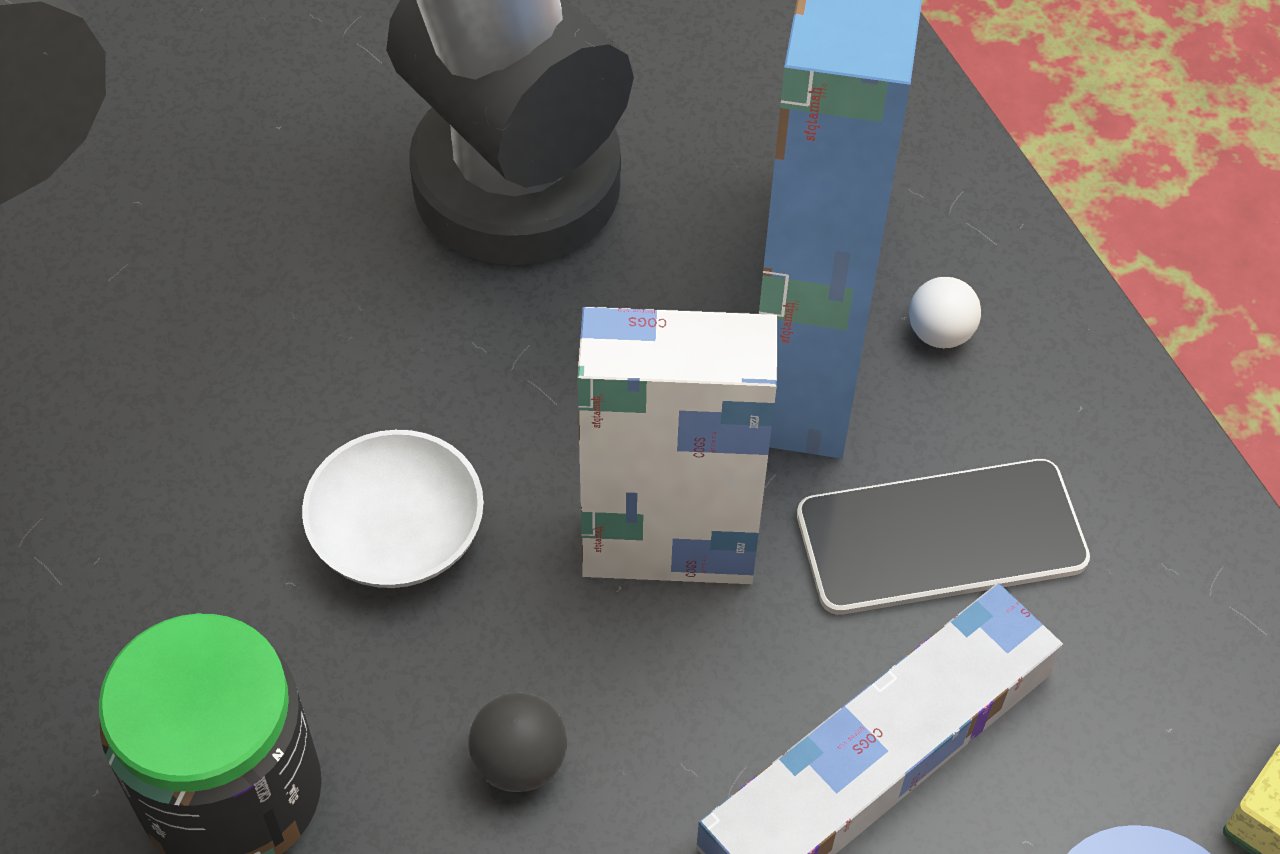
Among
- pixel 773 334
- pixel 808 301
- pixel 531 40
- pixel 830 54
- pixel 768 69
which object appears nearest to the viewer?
pixel 830 54

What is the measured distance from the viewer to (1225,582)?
1044 mm

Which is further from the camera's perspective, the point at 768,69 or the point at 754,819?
the point at 768,69

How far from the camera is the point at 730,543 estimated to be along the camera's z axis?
3.297 ft

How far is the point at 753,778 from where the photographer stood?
94.3cm

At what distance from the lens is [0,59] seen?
0.715 meters

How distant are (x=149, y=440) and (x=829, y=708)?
15.56 inches

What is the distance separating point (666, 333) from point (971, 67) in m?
1.600

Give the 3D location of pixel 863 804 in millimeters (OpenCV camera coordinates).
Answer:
(105, 177, 936)

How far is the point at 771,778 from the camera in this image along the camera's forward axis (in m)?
0.943

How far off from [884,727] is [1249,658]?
20.6 cm

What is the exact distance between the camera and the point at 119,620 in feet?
3.362

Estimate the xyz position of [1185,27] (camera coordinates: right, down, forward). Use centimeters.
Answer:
(66.9, -49.0, 244.3)

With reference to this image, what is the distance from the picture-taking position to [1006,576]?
3.397 ft

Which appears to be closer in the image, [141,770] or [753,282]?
[141,770]

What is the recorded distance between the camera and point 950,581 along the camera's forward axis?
103.3cm
